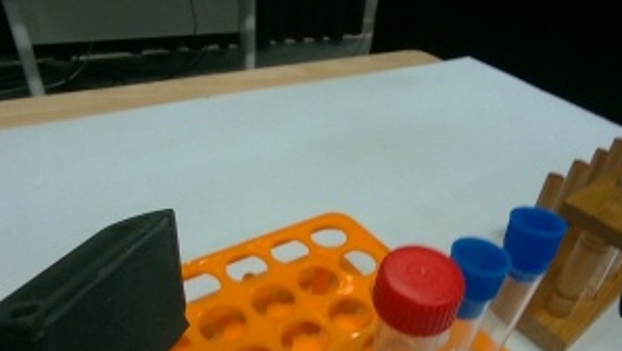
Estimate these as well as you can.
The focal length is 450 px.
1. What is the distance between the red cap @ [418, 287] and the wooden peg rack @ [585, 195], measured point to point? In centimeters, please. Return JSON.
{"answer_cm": 15.2}
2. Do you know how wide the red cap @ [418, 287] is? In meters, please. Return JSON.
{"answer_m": 0.019}
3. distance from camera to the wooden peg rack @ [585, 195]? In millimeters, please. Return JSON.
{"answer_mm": 218}
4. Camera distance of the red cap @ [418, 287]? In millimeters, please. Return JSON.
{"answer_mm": 103}
